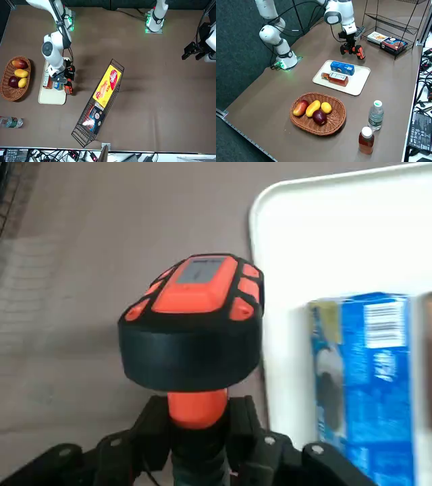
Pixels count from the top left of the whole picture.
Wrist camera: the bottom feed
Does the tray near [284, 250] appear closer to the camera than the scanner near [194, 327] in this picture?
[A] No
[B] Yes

A

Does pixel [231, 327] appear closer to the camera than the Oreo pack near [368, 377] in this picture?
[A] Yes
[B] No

A

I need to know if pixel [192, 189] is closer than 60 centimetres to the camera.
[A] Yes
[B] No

A

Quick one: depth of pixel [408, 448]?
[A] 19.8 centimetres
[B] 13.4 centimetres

A

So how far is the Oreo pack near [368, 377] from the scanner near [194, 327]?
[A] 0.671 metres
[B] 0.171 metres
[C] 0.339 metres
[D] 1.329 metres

B

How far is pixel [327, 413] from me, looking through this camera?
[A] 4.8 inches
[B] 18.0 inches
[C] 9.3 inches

C

